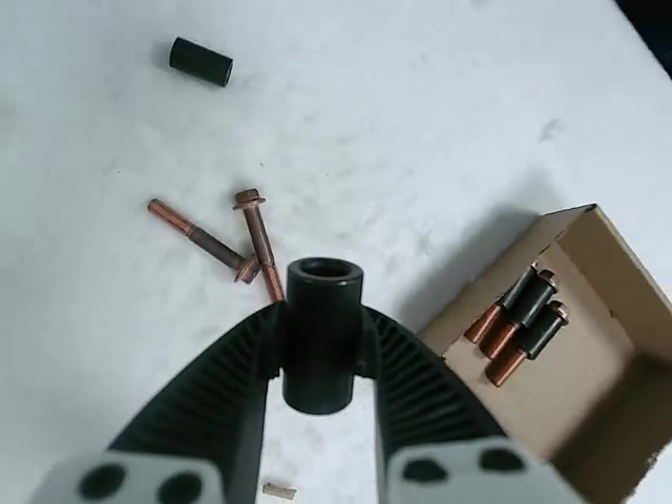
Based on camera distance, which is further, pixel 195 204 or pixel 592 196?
pixel 592 196

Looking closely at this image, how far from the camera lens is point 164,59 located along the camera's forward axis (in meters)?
0.296

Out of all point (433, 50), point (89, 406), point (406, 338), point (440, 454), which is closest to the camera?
point (440, 454)

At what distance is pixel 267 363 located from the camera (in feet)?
0.370

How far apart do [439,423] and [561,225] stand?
0.254 m

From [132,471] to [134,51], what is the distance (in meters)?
0.287

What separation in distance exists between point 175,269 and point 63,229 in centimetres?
6.6

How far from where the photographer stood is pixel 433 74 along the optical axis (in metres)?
0.337

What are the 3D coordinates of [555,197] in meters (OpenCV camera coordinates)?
(0.154, -0.040, 0.350)

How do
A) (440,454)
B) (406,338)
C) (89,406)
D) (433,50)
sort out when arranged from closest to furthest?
(440,454) → (406,338) → (89,406) → (433,50)

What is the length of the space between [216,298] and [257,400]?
0.649 feet

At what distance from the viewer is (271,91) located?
1.015ft

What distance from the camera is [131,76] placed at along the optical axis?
29.1 centimetres

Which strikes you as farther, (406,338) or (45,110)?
(45,110)

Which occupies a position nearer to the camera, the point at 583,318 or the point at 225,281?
the point at 225,281

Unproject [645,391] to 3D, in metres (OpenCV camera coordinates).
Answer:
(0.218, 0.101, 0.346)

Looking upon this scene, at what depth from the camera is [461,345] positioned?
317 millimetres

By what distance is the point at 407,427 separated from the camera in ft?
0.288

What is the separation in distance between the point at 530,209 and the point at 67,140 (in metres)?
0.307

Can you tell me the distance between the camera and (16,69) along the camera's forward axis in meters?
0.276

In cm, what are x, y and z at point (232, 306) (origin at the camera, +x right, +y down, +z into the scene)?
(-7.0, 3.3, 29.1)

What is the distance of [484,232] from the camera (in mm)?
335

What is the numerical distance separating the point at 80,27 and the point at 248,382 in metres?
0.285
